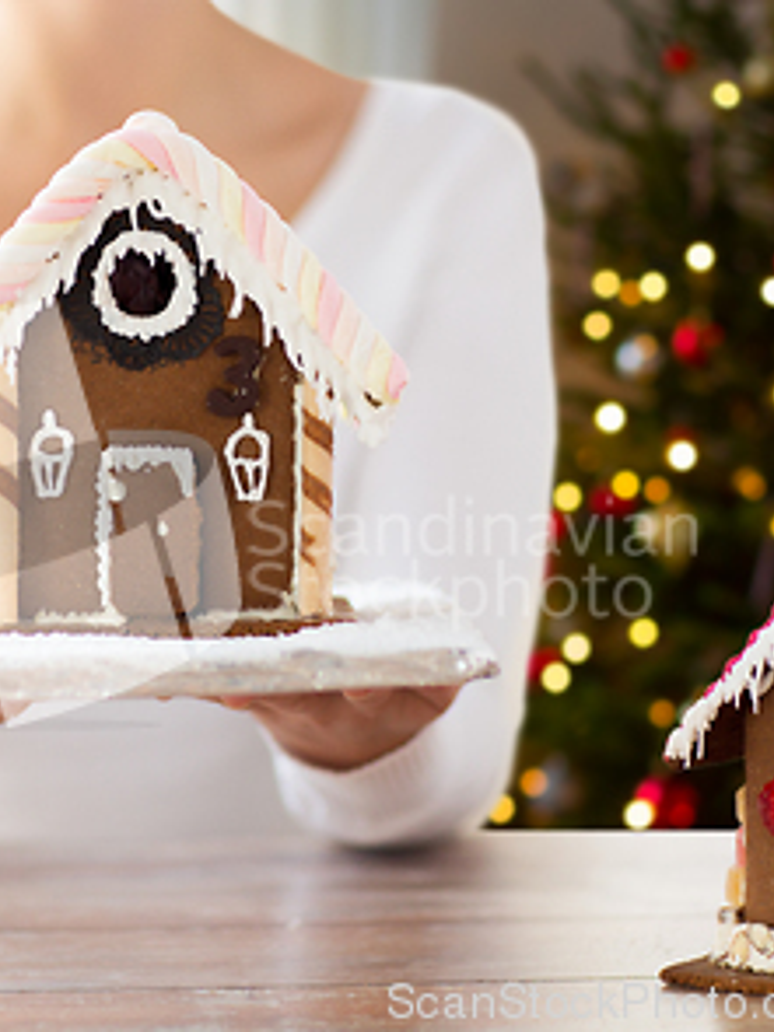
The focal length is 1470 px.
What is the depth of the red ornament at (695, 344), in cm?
241.0
